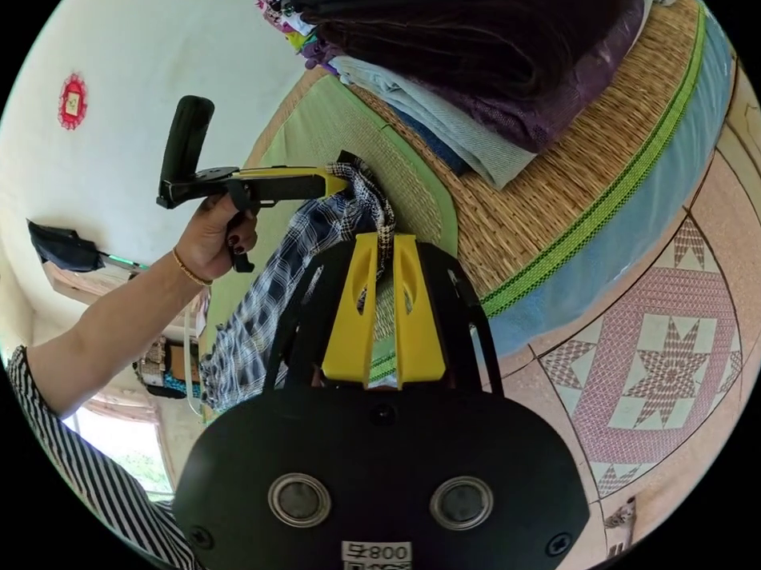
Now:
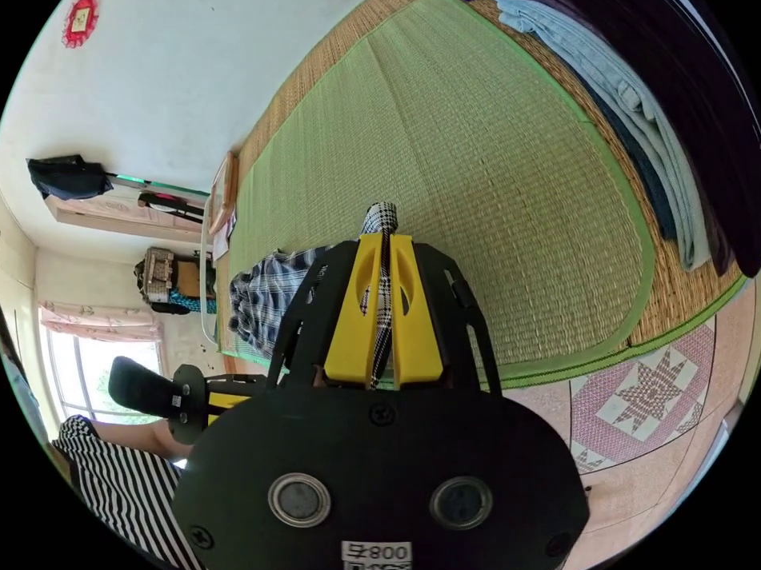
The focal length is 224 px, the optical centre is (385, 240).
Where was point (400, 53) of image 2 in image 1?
[296, 134]
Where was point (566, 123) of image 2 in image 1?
[372, 137]
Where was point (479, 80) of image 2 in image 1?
[329, 136]
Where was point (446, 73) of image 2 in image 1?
[314, 139]
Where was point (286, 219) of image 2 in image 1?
[235, 283]
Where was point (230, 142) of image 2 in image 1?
hidden
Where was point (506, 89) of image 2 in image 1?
[341, 135]
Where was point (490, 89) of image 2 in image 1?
[333, 140]
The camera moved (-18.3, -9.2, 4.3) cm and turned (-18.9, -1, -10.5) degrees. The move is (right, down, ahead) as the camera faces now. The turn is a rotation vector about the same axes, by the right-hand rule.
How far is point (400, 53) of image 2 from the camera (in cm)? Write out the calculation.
Same point in image 1: (296, 134)
Lens distortion: too large to triangulate
Depth ≈ 35.3 cm
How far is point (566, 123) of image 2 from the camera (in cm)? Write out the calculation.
Same point in image 1: (372, 137)
Lens distortion: too large to triangulate
Depth ≈ 18.1 cm
